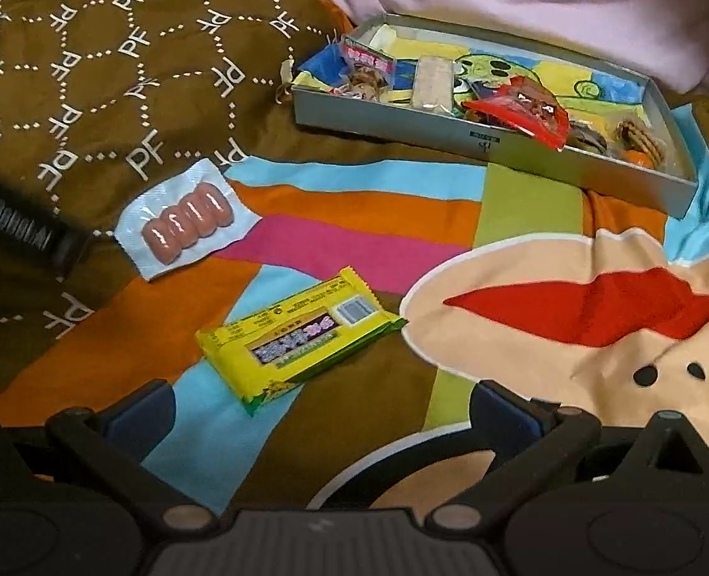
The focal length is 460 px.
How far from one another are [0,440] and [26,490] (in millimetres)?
19

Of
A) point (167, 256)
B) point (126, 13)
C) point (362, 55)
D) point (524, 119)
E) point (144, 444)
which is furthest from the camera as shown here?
point (362, 55)

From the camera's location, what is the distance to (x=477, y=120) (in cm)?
35.5

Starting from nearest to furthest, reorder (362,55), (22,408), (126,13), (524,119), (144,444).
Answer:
(144,444) → (22,408) → (524,119) → (126,13) → (362,55)

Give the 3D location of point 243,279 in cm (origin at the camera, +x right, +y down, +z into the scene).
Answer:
(-6.9, -0.5, 28.4)

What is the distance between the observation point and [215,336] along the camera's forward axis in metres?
0.243

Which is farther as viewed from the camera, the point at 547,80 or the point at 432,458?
the point at 547,80

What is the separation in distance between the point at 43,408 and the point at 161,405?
0.423 ft

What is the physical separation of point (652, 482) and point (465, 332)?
217 millimetres

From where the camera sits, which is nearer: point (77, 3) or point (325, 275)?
point (325, 275)

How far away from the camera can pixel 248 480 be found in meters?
0.187

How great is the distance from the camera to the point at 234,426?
0.211m

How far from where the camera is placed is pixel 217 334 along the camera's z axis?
0.801ft

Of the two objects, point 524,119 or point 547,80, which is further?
point 547,80

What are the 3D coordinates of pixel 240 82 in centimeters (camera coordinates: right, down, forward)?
(-9.6, -17.7, 36.1)

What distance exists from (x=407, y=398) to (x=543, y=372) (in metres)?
0.086

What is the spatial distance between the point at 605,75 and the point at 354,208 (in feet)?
1.283

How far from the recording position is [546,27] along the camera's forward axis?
45.3cm

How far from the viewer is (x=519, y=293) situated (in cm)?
28.4

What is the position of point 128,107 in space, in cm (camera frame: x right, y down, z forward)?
(-17.6, -14.2, 31.1)

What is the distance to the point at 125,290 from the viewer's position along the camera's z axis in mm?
265

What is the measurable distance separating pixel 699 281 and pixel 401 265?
22.9 cm

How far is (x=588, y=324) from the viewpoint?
0.879 feet
